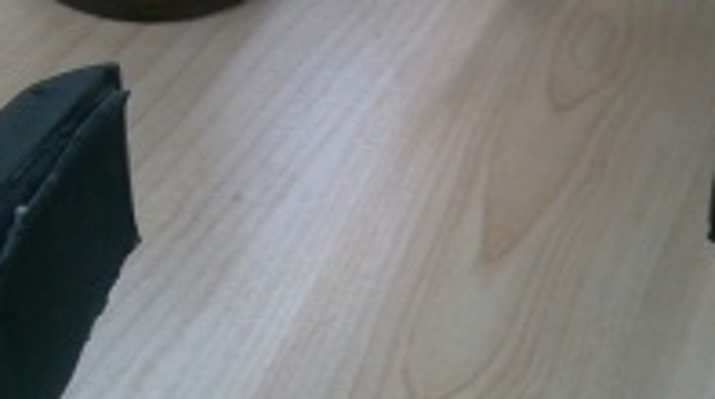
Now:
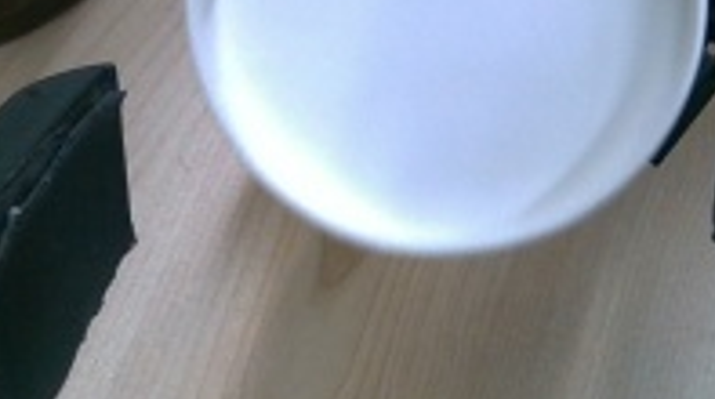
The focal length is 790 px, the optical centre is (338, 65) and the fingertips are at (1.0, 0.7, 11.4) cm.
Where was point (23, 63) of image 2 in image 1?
[227, 34]
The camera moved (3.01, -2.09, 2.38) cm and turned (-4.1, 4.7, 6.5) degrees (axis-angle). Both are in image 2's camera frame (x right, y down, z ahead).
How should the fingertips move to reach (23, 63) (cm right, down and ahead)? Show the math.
Same point in image 1: (227, 34)
Lens distortion: small
Without the rotation = (227, 34) rotated by (4.1, -4.7, -6.5) degrees = (153, -7)
Shift in x = 153 - 23 = 130 px
Pixels from centre = 153 - 338 = -185 px
Depth = (focal length · move right - pixels from centre · move ahead) / shift = (790 · 3.01 - (-185) · 2.38) / 130 = (2377.9 - (-440.3)) / 130 = 2818.2 / 130 = 21.7 cm
Right of the camera = (x - centre x) · depth / focal length = (23 - 338) · 21.7 / 790 = -8.7 cm
Down from the camera = (y - centre y) · depth / focal length = (63 - 65) · 21.7 / 790 = -0.1 cm
Offset = (right, down, depth) - fingertips = (-8.7, -0.1, 21.7) - (1.0, 0.7, 11.4) = (-9.7, -0.8, 10.3) cm
Between the fingers? no
